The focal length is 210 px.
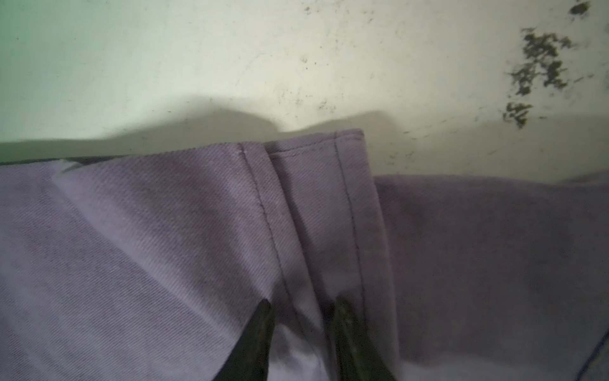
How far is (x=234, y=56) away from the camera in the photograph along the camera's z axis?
0.439 ft

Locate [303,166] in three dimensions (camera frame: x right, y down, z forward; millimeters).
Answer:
(0, -10, 111)

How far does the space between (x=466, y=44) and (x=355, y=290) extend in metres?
0.13

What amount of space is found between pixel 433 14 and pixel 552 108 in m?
0.07

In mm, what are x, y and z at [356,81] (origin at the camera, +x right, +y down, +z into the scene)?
(30, -57, 122)

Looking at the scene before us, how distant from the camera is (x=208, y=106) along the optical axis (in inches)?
5.35

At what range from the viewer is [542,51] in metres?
0.11

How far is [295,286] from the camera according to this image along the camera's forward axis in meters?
0.10

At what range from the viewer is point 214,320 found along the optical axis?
10.3 cm

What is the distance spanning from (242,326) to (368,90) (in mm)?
134

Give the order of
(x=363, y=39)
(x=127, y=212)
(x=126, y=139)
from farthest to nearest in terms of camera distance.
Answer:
(x=126, y=139) > (x=363, y=39) > (x=127, y=212)

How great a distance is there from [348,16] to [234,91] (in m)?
0.08

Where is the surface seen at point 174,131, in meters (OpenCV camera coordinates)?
(-0.084, -0.034, 0.139)

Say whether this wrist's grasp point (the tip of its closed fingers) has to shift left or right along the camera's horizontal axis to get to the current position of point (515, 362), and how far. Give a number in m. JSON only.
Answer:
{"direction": "right", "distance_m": 0.100}

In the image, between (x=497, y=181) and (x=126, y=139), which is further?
(x=126, y=139)

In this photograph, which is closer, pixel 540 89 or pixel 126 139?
pixel 540 89

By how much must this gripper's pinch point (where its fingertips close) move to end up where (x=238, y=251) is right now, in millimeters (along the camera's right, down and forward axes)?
(-32, -20, 13)

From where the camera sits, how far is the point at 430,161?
11.6 centimetres

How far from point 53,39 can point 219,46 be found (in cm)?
13.4

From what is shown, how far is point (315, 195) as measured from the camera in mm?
110

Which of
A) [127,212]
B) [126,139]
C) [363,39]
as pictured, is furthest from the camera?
[126,139]

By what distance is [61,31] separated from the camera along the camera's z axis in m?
0.16

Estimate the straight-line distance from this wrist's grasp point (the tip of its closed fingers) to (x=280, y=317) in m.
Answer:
0.02

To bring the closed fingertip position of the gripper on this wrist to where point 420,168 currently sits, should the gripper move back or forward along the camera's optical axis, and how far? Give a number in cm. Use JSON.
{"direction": "forward", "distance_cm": 2.2}

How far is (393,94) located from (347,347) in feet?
0.38

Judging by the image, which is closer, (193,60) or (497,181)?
(497,181)

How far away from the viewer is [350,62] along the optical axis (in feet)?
0.40
